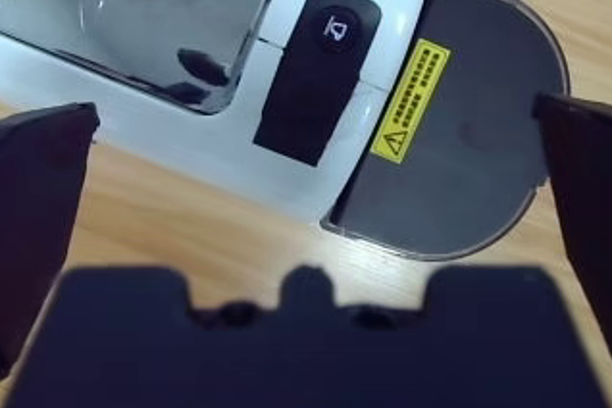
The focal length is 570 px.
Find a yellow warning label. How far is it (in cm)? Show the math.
Position in the image: (414, 91)
Opposite edges: (385, 156), (435, 44)
Size in pixels = √((435 - 385)² + (156 - 44)²) = 123 px
Physical size ≈ 4.4 cm
Distance = focal length · physical size / size in pixels = 570 · 4.4 / 123 = 20.4 cm
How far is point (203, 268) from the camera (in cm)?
38.4
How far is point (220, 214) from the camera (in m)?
0.381
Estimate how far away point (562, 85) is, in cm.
20.6
